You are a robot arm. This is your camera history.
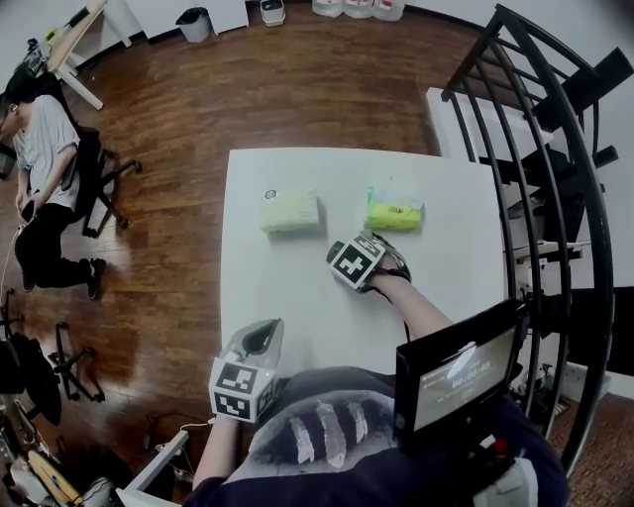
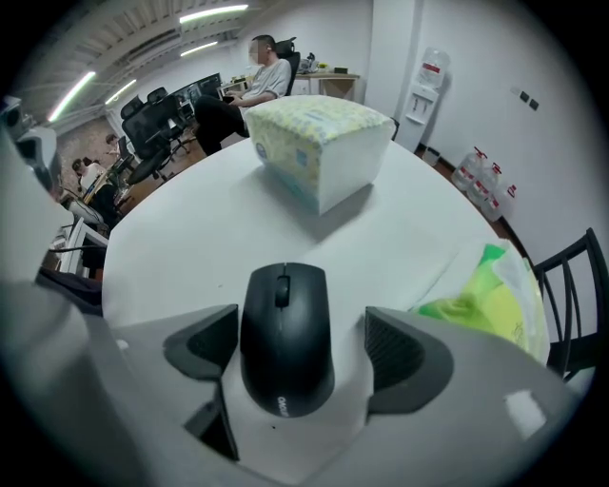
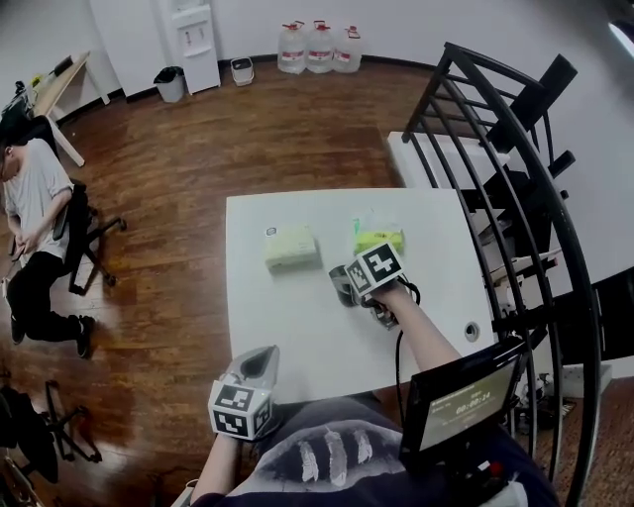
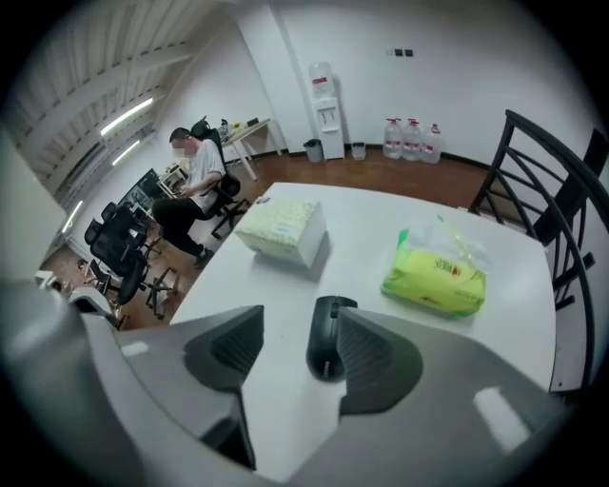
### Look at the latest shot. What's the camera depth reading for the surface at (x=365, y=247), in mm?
Estimated at 237 mm.

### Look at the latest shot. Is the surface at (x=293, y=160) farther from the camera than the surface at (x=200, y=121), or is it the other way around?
The surface at (x=293, y=160) is further.

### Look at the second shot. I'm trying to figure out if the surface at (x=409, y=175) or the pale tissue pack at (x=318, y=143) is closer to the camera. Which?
That would be the pale tissue pack at (x=318, y=143).

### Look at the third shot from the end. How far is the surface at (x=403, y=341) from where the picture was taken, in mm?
58 mm from the camera.

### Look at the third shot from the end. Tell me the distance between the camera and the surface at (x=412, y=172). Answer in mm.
Somewhere near 174 mm.

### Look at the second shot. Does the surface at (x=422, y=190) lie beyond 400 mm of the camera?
nope

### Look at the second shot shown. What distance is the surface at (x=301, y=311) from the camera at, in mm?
Somewhere near 96 mm.

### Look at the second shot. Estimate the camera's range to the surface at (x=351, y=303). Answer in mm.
It's roughly 103 mm from the lens.

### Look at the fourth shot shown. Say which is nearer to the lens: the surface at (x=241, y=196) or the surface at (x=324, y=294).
The closer one is the surface at (x=324, y=294).

